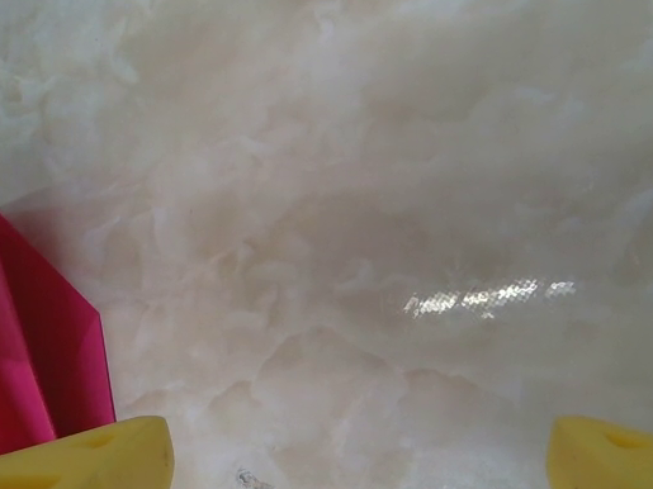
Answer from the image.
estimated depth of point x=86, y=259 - 189 millimeters.
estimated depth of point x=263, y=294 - 150 millimeters.
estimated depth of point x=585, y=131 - 110 millimeters.
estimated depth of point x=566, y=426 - 83 millimeters.
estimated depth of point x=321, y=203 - 142 millimeters.
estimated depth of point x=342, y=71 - 140 millimeters.
